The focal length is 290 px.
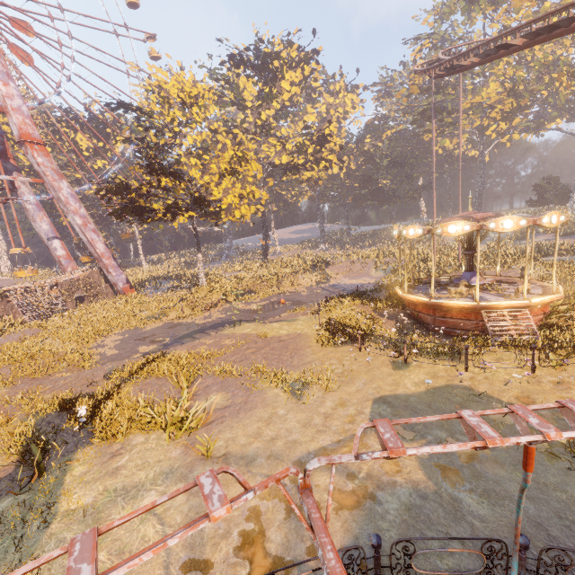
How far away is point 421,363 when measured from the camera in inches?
432

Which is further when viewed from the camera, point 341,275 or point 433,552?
point 341,275

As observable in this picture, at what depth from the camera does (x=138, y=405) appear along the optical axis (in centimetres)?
947

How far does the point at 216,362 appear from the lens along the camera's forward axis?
42.2 ft

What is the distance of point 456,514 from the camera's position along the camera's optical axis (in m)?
5.34

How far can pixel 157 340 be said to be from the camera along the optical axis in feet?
60.2

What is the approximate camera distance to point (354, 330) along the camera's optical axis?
1398 centimetres

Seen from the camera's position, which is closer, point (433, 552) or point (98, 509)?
point (433, 552)

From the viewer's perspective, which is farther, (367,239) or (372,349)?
(367,239)

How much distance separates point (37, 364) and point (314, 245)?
60.2 meters

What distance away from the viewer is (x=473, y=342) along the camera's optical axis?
485 inches

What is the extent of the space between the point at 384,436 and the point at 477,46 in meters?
24.1

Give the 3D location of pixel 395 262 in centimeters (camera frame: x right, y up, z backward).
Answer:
(1205, 275, -3200)

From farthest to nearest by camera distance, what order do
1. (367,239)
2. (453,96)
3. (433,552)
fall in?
1. (367,239)
2. (453,96)
3. (433,552)

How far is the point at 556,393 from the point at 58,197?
118 feet

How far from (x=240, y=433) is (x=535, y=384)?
9231 mm

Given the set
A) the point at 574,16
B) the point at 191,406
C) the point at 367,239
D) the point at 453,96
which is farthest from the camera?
the point at 367,239

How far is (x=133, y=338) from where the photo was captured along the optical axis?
19422 mm

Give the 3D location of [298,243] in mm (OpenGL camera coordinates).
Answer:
(3074, 11926, -78688)

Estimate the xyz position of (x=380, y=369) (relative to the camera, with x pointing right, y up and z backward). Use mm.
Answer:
(3512, -3105, -10859)

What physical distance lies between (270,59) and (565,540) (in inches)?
1733

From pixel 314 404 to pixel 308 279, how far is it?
2439 cm

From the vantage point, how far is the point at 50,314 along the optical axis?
24.9m
